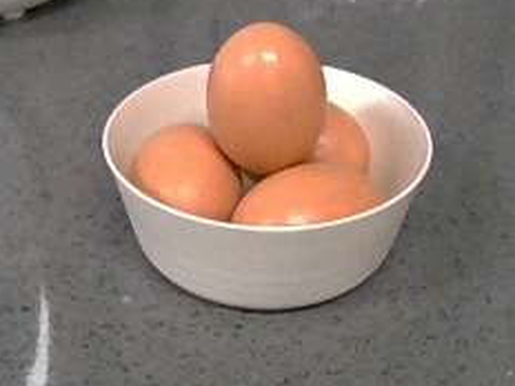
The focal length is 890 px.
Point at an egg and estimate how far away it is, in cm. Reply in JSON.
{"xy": [267, 72], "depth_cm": 30.1}
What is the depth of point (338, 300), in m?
0.318
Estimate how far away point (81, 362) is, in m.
0.290
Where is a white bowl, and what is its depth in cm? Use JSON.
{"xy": [263, 269], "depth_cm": 29.1}
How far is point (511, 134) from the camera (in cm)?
42.3
